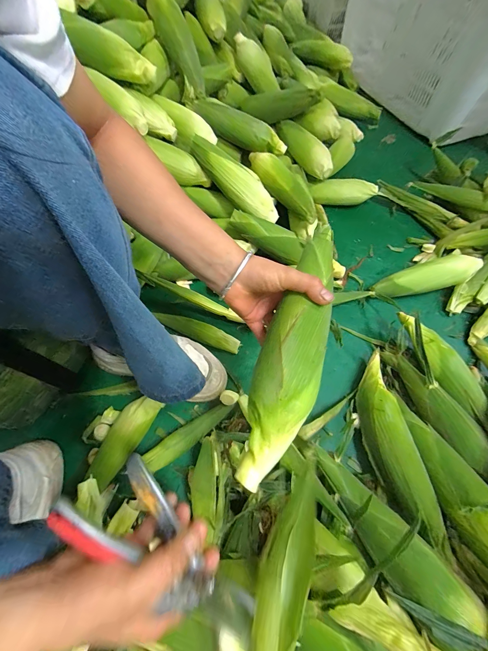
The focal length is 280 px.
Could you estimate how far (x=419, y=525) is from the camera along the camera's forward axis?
0.372 metres

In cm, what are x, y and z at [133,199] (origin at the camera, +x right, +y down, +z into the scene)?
(-11.3, -13.0, 28.8)

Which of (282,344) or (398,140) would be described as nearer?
(282,344)

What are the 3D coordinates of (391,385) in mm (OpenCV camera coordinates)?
(280, 113, 530)

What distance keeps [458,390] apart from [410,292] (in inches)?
8.39

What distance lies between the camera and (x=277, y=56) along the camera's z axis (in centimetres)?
85.9

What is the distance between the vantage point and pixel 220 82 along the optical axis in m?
0.693

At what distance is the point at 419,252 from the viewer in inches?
27.01

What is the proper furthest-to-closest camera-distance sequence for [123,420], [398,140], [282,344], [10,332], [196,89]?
[398,140]
[196,89]
[123,420]
[10,332]
[282,344]

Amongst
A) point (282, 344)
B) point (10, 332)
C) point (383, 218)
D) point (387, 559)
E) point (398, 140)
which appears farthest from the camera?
point (398, 140)

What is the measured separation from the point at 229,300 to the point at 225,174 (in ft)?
1.257

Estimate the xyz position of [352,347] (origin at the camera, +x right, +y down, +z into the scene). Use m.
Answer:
(0.222, 0.045, 0.570)

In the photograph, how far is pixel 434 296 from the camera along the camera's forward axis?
630 mm

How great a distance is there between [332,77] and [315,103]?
46.1cm

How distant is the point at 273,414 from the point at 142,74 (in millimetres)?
696

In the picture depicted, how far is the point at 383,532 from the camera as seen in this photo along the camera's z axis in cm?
34.9

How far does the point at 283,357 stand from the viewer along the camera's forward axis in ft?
0.939

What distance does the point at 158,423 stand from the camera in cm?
48.1

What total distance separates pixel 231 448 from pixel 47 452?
0.939 ft

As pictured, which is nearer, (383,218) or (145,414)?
(145,414)

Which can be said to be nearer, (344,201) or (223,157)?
(223,157)

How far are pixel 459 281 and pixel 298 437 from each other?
484 millimetres

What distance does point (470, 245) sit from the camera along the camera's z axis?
643 millimetres
